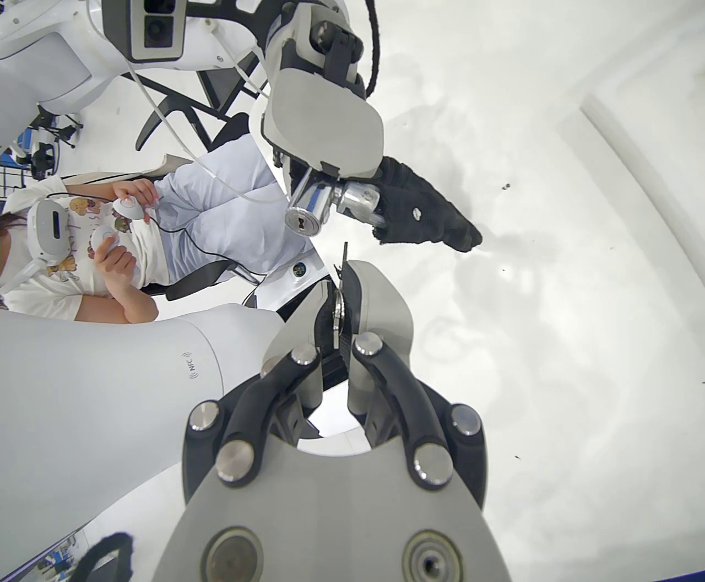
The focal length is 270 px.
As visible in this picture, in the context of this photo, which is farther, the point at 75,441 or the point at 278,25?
the point at 75,441

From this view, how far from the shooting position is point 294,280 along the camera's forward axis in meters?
0.862

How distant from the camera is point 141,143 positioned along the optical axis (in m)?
0.783

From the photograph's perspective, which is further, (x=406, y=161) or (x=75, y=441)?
(x=406, y=161)

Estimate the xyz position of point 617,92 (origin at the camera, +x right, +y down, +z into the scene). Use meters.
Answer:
(0.276, -0.190, 0.235)

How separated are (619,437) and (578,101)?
401mm

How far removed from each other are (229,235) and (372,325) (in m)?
0.685

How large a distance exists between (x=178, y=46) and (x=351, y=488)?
0.225 meters

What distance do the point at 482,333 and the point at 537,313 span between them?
72mm

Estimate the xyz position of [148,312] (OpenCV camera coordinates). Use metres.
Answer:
(-0.538, 0.087, 0.703)

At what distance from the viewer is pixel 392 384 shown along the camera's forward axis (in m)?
0.073

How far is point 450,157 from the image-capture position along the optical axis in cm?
36.3

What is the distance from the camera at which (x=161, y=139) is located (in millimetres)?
1950

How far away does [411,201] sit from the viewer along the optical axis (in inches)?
6.27

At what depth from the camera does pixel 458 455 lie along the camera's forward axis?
65 mm

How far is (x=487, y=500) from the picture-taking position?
0.365 metres

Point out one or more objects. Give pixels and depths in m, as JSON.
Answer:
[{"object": "key", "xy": [337, 309], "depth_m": 0.116}, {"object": "lock", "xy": [325, 200], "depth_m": 0.129}, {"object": "keyhole", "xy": [300, 221], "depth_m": 0.130}]

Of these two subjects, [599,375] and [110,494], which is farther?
[599,375]
